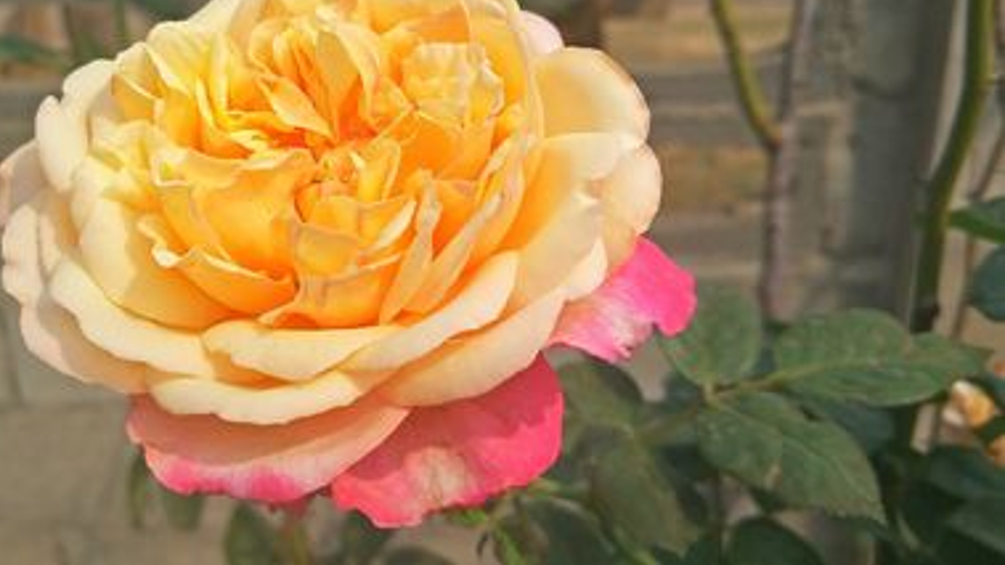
Depth of the pink petal located at (258, 449) from the viewer in inches? Just the number. Answer: 11.5
How far back from the lens is the cream-colored petal located at (261, 396) in inches? Just the number. Answer: 11.3
How far does the camera sit from the rose located at (343, 234) in inches? Just the number. Answer: 11.4
Relative to the camera, is the spot at pixel (616, 136) farther off than the green leaf located at (868, 359)? Return a boolean. Answer: false
